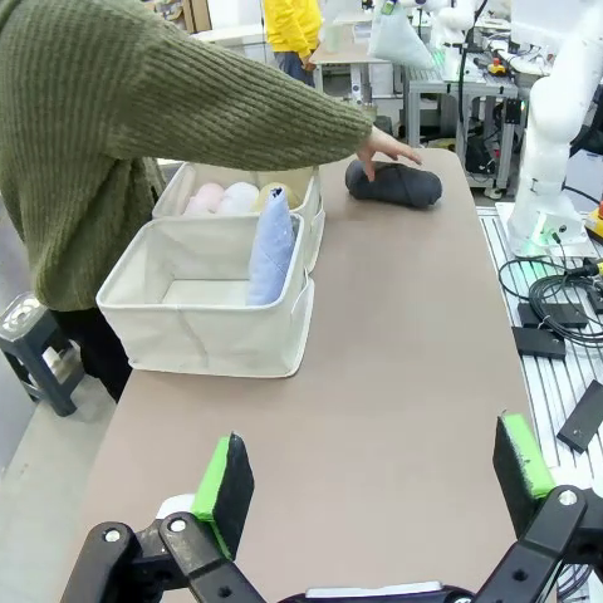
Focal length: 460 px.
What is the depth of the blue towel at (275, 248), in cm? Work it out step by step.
Actual span ≈ 5.5 cm
Edges: (254, 244), (291, 252)
Span in the image = √((291 − 254)² + (252 − 244)²) = 38 px
Depth = focal length × actual span ÷ span in the image = 460 × 5.5 ÷ 38 = 66.6 cm
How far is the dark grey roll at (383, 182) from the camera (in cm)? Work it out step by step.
Actual span ≈ 20.6 cm
Edges: (346, 177), (441, 191)
Span in the image = √((441 − 346)² + (191 − 177)²) = 96 px
Depth = focal length × actual span ÷ span in the image = 460 × 20.6 ÷ 96 = 98.7 cm
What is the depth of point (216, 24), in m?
3.40
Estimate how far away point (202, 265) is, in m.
0.80
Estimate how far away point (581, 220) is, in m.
1.01
